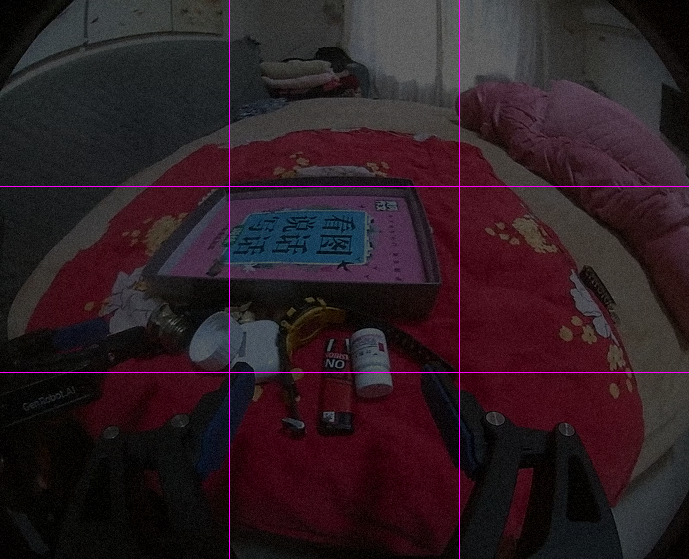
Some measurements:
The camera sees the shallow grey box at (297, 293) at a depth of 22 cm.
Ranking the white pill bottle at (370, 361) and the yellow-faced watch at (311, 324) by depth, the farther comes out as the yellow-faced watch.
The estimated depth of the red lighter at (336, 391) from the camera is 17 cm.
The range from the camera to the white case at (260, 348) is 20 cm.
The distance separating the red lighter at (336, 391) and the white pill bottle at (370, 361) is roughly 3 cm.
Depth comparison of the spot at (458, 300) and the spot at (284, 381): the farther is the spot at (458, 300).
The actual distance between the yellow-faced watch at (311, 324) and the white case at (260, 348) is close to 5 cm.
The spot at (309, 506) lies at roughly 12 cm from the camera.
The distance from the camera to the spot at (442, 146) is 54 cm.
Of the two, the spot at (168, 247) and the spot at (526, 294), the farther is the spot at (168, 247).
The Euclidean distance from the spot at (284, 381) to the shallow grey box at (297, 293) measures 7 cm.
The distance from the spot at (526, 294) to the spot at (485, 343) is 10 cm.
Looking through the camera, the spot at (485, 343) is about 20 cm away.
